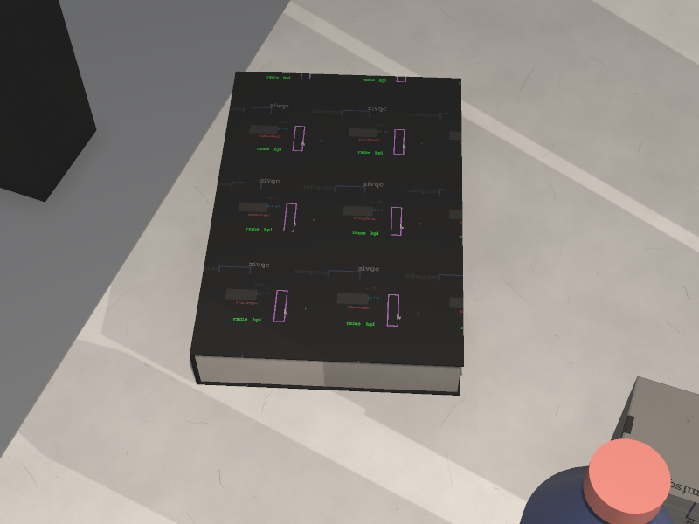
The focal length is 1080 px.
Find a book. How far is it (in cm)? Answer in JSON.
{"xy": [335, 237], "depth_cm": 68.1}
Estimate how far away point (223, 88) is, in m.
1.88
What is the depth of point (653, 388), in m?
0.57
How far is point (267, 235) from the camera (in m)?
0.68
